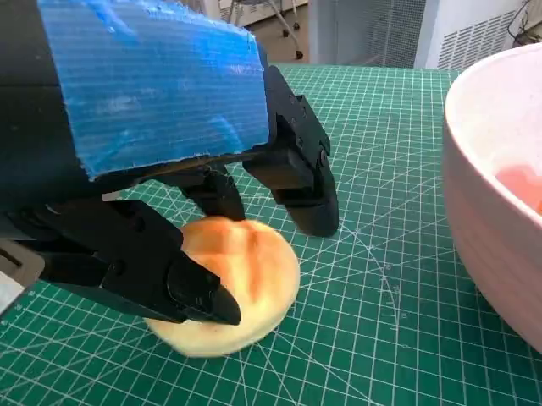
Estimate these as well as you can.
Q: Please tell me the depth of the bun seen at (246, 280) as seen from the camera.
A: ~14.1 centimetres
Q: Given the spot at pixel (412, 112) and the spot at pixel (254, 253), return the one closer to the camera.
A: the spot at pixel (254, 253)
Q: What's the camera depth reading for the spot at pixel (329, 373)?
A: ~15.1 centimetres
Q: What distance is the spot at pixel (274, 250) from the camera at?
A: ~15.3 centimetres
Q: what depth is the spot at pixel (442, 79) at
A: ~36.0 centimetres
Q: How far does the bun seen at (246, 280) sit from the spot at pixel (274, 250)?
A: ~2.0 centimetres
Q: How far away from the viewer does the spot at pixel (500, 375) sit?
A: ~14.3 centimetres
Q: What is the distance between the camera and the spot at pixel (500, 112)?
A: ~18.2 centimetres
